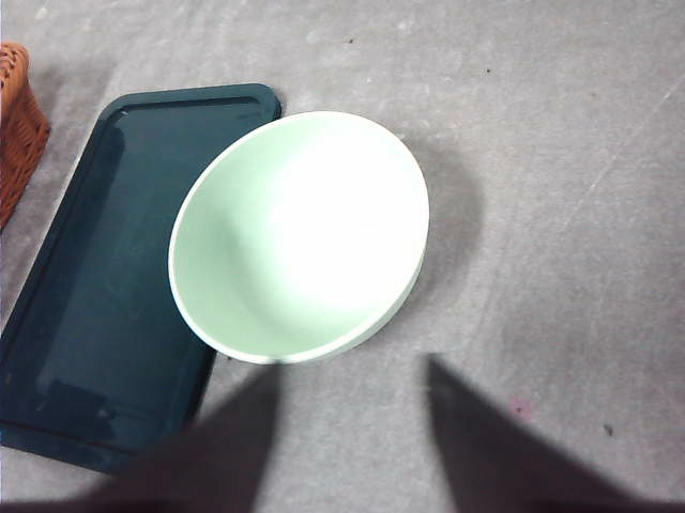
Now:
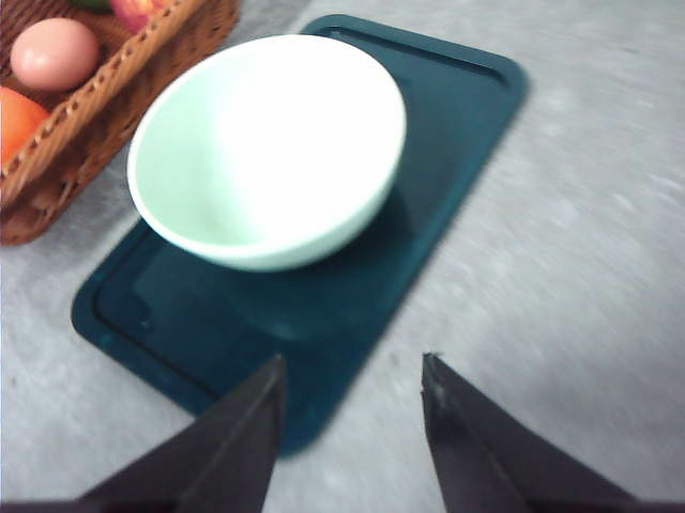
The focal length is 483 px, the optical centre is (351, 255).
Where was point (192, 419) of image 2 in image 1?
[87, 467]
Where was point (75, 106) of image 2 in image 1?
out of view
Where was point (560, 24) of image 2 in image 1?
[294, 39]
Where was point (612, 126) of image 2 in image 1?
[347, 107]
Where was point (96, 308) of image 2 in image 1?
out of view
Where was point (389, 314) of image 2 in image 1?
hidden
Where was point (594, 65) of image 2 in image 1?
[325, 63]
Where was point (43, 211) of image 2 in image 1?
out of view
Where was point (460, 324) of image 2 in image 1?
[270, 306]
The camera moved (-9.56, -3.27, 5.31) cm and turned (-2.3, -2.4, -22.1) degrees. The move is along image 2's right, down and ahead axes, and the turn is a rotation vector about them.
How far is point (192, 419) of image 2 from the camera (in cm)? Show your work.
Same point in image 1: (87, 467)
Lens distortion: small
Without the rotation = (87, 467) rotated by (2.3, 2.4, 22.1) degrees = (61, 334)
Shift in x = 61 - 192 = -131 px
Pixels from centre = 61 - 351 = -290 px
Depth = (focal length * move right - pixels from centre * move ahead) / shift = (483 * (-9.56) - (-290) * 5.31) / (-131) = (-4617.48 - (-1539.9)) / (-131) = -3077.58 / (-131) = 23.5 cm
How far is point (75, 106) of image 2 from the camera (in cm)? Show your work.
Same point in image 1: out of view, so can't triangulate
Estimated depth: about 26.8 cm
